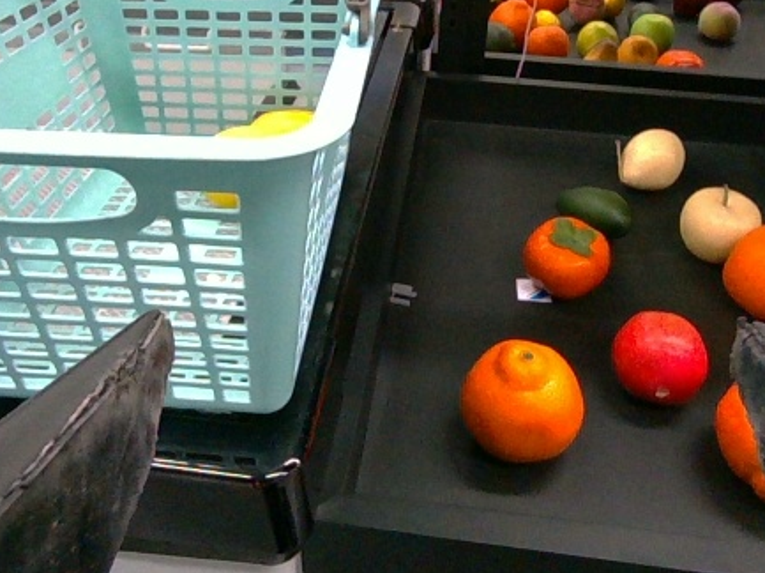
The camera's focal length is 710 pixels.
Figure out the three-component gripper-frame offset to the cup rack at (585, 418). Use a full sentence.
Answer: There isn't a cup rack in this view.
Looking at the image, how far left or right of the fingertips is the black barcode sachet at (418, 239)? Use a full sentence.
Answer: I don't see a black barcode sachet.
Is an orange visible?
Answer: Yes
